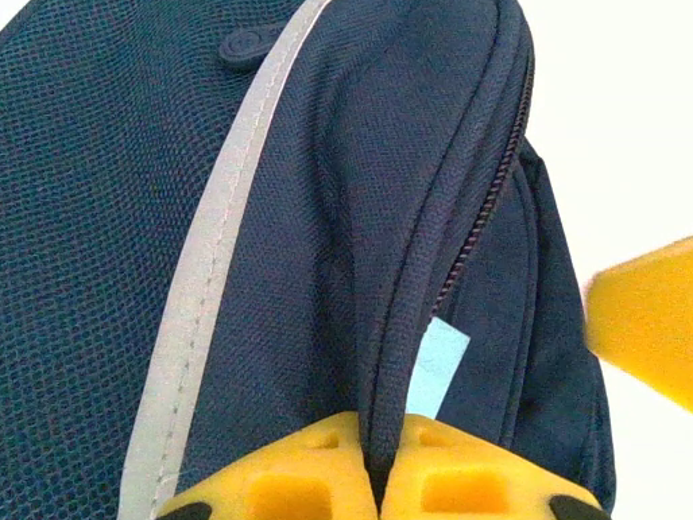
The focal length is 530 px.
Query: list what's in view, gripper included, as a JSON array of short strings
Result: ["navy fabric bag", "grey strip with stitching", "dark zip", "dark rubbery tab", "pale blue flat piece", "yellow gripper fingers", "yellow object at right edge", "white background surface"]
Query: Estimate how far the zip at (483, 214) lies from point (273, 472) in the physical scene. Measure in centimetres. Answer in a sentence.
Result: The actual distance between point (273, 472) and the zip at (483, 214) is close to 5.5 cm.
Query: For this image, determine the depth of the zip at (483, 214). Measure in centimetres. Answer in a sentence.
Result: From the viewpoint of this photo, the zip at (483, 214) is 9.4 cm away.
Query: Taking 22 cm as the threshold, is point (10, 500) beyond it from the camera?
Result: No.
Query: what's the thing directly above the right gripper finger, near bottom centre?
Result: a flat, pale blue piece, maybe paper or card
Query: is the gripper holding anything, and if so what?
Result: Yes, it looks to be pinching a fold of navy fabric between its fingers.
